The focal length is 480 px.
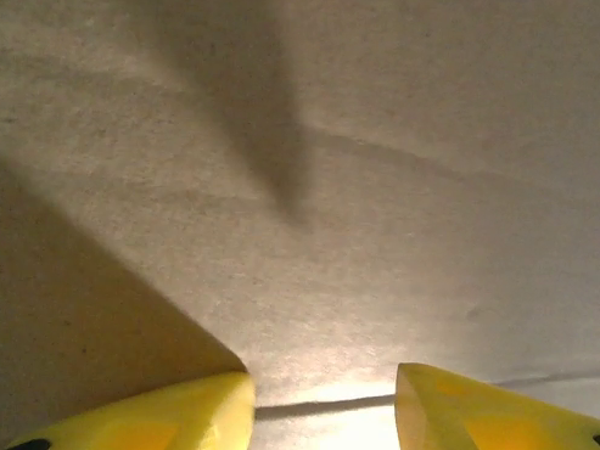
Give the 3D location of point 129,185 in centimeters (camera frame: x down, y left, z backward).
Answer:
(-0.5, 2.3, -6.5)

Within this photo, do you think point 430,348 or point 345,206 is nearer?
point 345,206

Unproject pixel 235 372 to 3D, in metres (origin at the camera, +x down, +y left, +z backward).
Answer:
(0.027, 0.012, -0.087)

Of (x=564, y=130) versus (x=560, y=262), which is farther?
(x=560, y=262)

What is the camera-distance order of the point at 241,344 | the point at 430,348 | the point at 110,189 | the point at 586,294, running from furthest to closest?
the point at 586,294 → the point at 430,348 → the point at 241,344 → the point at 110,189

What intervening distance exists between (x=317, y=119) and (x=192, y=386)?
0.05m

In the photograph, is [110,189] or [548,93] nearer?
[110,189]

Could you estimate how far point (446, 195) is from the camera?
0.303 ft

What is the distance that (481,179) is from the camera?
0.10 m

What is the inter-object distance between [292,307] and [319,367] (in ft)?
0.06

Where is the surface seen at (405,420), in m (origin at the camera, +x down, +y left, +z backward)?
(0.033, -0.018, -0.082)

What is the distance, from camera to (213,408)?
7.3cm

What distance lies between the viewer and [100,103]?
2.29 inches

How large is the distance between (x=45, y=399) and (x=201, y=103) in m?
0.05

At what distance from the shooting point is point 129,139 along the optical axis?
0.202 feet

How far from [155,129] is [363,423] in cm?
9.0

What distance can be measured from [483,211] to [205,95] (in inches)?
2.56

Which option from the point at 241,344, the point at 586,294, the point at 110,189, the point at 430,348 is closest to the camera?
the point at 110,189

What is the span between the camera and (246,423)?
95 millimetres

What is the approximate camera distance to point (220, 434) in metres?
0.07

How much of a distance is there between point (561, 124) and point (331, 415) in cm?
8.2

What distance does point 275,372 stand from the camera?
9.5 cm

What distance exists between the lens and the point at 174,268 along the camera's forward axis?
0.07 m
